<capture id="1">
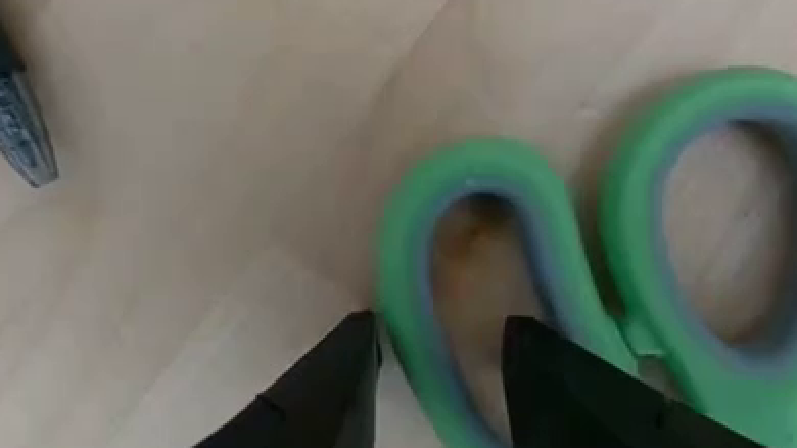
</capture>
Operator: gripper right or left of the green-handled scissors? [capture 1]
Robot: left
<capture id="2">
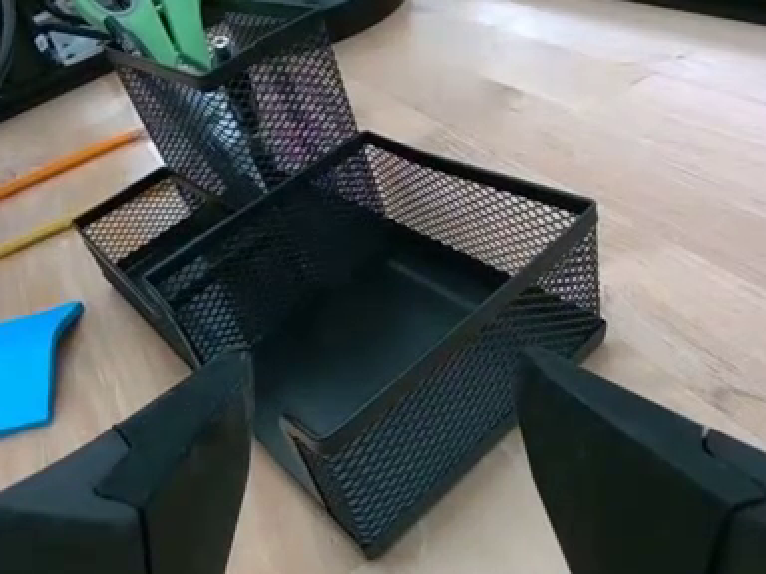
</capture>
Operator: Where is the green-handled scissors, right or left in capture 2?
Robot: left
